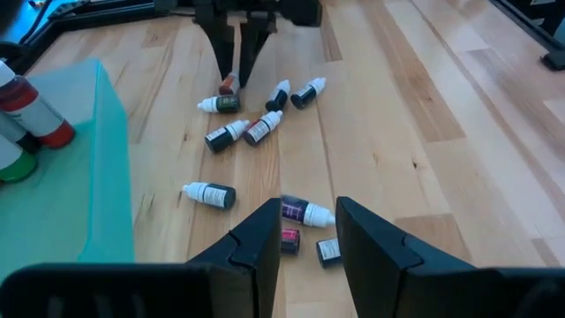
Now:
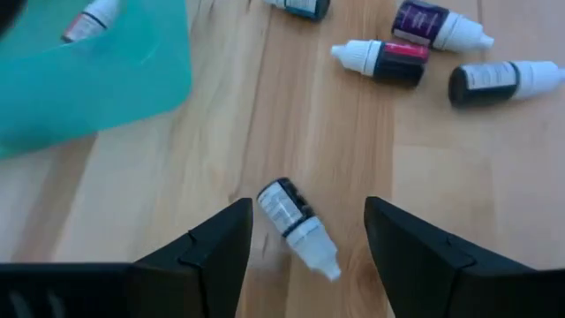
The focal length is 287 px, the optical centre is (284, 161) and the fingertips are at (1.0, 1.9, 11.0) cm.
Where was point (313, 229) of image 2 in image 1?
out of view
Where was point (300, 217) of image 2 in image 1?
out of view
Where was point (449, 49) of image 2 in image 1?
[314, 226]
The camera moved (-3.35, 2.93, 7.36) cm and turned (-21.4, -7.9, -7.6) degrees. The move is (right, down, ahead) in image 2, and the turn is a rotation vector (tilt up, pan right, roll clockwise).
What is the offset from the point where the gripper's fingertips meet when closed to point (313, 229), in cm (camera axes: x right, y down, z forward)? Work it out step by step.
Match in image 1: out of view, so can't triangulate
Depth by eye ≈ 12.2 cm
Right of the camera = (x − centre x) × depth / focal length = (313 − 284) × 12.2 / 287 = 1.2 cm
Down from the camera = (y − centre y) × depth / focal length = (229 − 161) × 12.2 / 287 = 2.9 cm
From the fingertips = (right, down, depth) − fingertips = (1.2, 2.9, 12.2) − (1.0, 1.9, 11.0) = (0.2, 1.0, 1.2) cm
If I closed now, would that point be between the fingertips? maybe
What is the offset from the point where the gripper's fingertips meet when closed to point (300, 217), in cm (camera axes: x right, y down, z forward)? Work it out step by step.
Match in image 1: out of view, so can't triangulate
Depth by eye ≈ 12.2 cm
Right of the camera = (x − centre x) × depth / focal length = (300 − 284) × 12.2 / 287 = 0.7 cm
Down from the camera = (y − centre y) × depth / focal length = (217 − 161) × 12.2 / 287 = 2.4 cm
From the fingertips = (right, down, depth) − fingertips = (0.7, 2.4, 12.2) − (1.0, 1.9, 11.0) = (-0.3, 0.5, 1.2) cm
If I closed now, would that point be between the fingertips? maybe
